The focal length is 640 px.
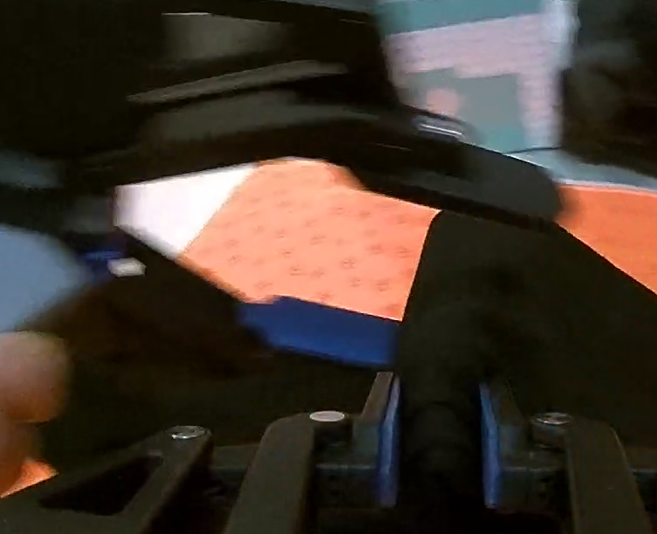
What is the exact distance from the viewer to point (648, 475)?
7.8 centimetres

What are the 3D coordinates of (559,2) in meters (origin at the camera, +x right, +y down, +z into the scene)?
(0.138, -0.163, 0.355)

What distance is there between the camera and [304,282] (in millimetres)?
385

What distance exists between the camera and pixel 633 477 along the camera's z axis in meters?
0.073

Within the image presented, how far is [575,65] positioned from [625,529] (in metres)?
0.358

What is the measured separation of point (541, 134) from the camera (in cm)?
41.7

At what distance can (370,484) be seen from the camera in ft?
0.301

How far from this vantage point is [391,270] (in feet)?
1.227

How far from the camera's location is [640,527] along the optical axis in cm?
6.1

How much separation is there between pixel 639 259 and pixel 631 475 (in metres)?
0.283

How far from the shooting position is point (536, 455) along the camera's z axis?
91mm

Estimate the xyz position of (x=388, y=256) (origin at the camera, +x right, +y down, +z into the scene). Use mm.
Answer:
(36, -6, 383)

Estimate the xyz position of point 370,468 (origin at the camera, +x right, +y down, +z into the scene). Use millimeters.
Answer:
(5, 29, 92)

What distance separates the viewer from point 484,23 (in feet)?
1.225
